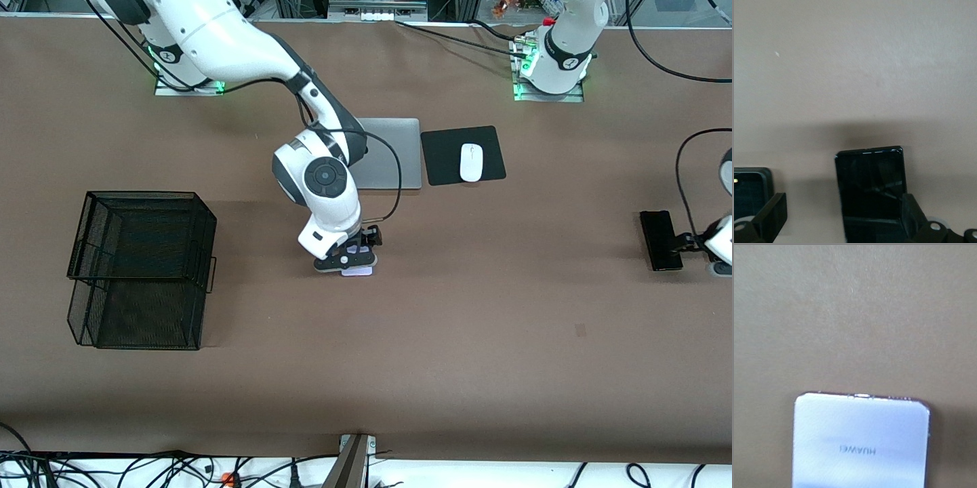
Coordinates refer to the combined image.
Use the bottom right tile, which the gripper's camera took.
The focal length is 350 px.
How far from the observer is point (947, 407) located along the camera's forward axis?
192 mm

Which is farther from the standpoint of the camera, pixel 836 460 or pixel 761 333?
pixel 761 333

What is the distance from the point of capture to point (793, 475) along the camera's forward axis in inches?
7.59

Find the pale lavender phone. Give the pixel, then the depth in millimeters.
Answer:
(860,472), 187 millimeters

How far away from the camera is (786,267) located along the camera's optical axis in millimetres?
207

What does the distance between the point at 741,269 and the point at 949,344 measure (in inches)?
5.03

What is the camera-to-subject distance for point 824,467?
0.622 ft

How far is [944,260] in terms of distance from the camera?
7.51 inches

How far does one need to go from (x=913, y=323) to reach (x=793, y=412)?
0.088 metres

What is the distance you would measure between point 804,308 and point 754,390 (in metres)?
0.057

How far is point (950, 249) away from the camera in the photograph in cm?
19.0

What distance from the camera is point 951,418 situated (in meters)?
0.191

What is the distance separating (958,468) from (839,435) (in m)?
0.071

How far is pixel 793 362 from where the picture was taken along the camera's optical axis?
0.207 meters

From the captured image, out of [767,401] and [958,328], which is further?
[767,401]

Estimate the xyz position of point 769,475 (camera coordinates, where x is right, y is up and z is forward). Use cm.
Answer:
(-5.1, -6.6, 21.1)

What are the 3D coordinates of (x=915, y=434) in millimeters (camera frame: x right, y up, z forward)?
(32, -36, 179)
